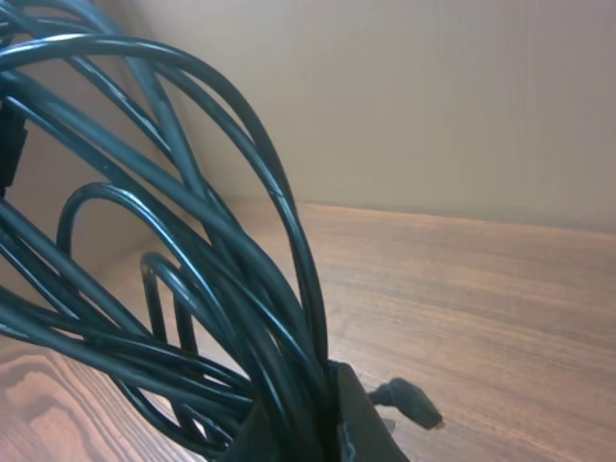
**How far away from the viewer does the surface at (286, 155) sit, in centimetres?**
94.7

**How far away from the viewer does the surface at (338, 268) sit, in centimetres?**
71.4

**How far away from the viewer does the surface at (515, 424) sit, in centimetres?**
40.1

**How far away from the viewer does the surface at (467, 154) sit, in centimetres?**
68.5

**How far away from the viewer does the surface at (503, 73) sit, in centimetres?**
58.8

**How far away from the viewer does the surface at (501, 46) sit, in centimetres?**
57.0

